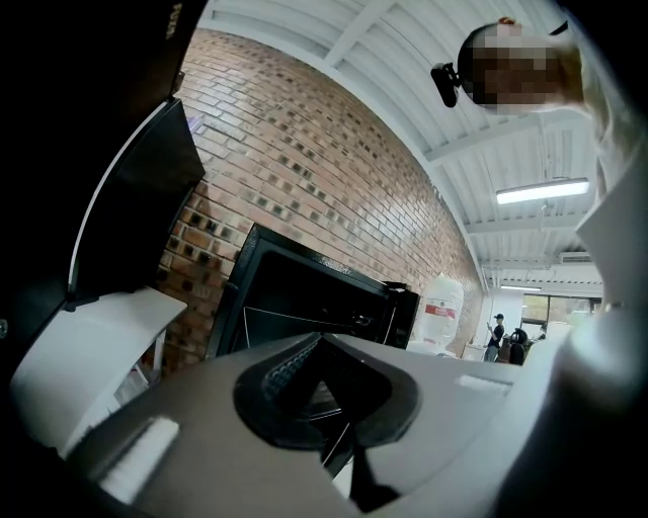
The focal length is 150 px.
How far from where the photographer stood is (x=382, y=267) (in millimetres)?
932

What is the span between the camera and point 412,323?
0.32 m

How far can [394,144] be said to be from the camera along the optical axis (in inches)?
42.22

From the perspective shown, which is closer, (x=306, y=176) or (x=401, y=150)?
(x=306, y=176)

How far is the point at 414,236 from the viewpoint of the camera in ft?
3.72

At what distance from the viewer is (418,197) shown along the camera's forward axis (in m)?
1.20

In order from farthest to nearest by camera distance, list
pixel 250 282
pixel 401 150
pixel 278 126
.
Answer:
pixel 401 150
pixel 278 126
pixel 250 282

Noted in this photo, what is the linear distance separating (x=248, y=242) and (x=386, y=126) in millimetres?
1546

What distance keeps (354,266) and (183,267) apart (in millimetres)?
782

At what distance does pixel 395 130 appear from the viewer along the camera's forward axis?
1102 mm

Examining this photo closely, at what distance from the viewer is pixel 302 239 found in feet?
2.22

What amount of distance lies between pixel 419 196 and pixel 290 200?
3.990 feet

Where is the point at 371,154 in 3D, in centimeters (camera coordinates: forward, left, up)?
(91.5, -33.2, 72.4)

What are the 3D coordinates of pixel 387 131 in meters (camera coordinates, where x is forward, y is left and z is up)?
(1.039, -0.556, 1.107)

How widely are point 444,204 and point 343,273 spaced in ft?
6.77

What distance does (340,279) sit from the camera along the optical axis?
30.3 centimetres

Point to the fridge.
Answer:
(304, 293)

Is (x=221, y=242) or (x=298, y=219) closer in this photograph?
(x=221, y=242)
